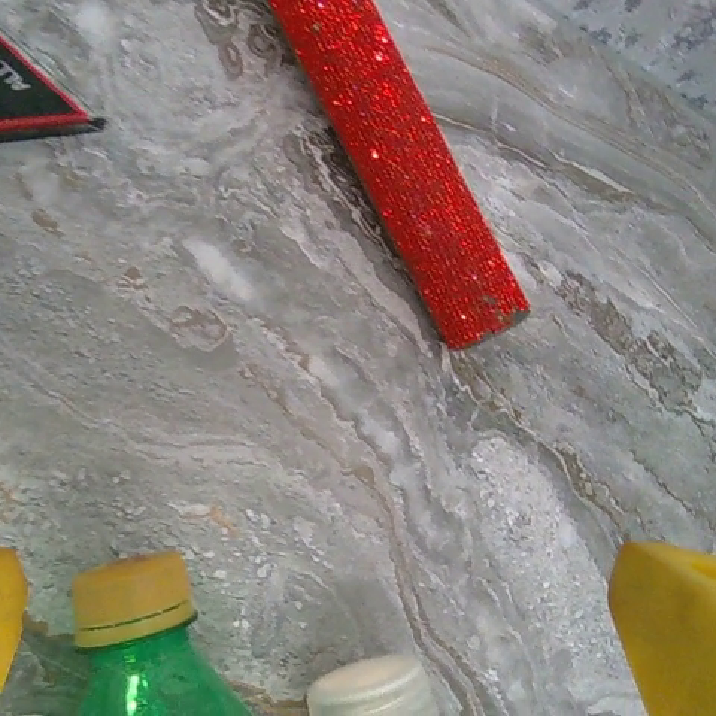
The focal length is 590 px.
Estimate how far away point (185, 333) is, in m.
0.21
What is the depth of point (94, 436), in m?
0.19
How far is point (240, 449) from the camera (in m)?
0.21
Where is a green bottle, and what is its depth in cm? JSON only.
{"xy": [134, 612], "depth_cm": 14.4}
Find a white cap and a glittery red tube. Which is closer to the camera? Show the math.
White cap: at (385, 685), depth ≈ 17.7 cm
Glittery red tube: at (376, 108), depth ≈ 24.1 cm
Compare the depths: 17.7 < 24.1
Answer: white cap
